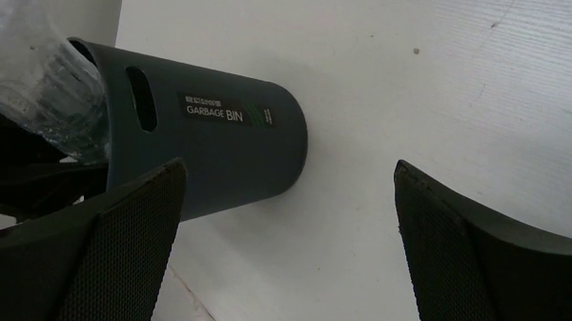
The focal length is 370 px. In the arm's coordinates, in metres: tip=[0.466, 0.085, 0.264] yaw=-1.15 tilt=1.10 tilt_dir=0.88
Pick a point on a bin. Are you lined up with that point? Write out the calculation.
Bin: pixel (219, 149)
Spot straight below the gripper: (476, 153)
Offset right in the picture ≈ -0.188 m
Offset up in the picture ≈ 0.002 m
Picture right, in the arm's axes = (cos(yaw), sin(yaw)) = (cos(-1.15), sin(-1.15)) = (0.408, -0.913)
Picture up, in the arm's axes = (-sin(yaw), cos(yaw)) = (0.913, 0.408)
Move = offset right × picture right + offset up × picture up = -0.188 × (0.408, -0.913) + 0.002 × (0.913, 0.408) = (-0.075, 0.172) m
Goal = tip + move = (0.466, 0.085) + (-0.075, 0.172) = (0.391, 0.257) m
Length of the move = √((-0.075)² + 0.172²) = 0.188 m
Lined up (within 0.02 m)? 0.188 ≥ 0.02, so no
